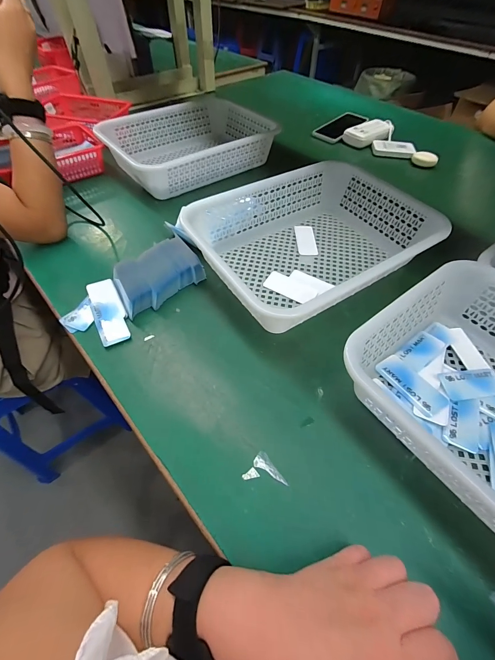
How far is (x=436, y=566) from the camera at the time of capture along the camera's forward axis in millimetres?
268

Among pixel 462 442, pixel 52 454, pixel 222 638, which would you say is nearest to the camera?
pixel 222 638

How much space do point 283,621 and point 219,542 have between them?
0.296 feet

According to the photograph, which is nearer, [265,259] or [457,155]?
[265,259]

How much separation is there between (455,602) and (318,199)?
60.6 cm

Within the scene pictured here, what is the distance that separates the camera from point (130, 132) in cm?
69.0

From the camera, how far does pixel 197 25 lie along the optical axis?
92.4 cm

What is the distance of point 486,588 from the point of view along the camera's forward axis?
10.10 inches

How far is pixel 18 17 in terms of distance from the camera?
15.91 inches

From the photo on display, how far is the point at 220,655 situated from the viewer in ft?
0.62

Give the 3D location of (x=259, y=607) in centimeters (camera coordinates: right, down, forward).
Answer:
(0.8, 18.9, 19.9)

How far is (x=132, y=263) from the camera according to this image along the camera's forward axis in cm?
43.1

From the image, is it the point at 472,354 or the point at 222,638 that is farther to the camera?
the point at 472,354

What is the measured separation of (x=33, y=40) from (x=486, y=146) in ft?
3.91

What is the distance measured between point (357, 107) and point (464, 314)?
1.12 meters

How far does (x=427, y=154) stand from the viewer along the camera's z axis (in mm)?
744

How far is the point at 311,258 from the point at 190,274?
0.699 ft

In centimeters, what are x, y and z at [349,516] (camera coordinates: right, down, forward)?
(9.9, 18.0, 28.3)

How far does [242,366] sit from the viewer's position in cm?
38.0

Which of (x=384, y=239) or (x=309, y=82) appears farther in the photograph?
(x=309, y=82)

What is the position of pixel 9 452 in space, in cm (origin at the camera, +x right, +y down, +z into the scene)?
(-68.7, 35.3, 84.2)

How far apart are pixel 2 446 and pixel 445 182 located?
1671 millimetres

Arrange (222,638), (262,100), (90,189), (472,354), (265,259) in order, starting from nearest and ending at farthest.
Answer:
(222,638), (472,354), (265,259), (90,189), (262,100)
